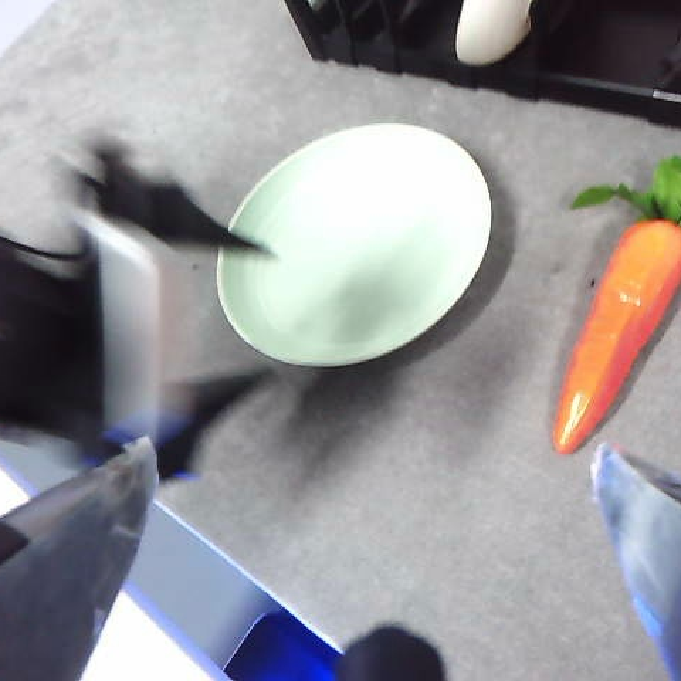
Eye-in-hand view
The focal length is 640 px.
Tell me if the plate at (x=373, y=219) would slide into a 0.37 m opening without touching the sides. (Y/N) Y
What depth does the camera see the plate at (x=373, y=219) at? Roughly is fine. 47 cm
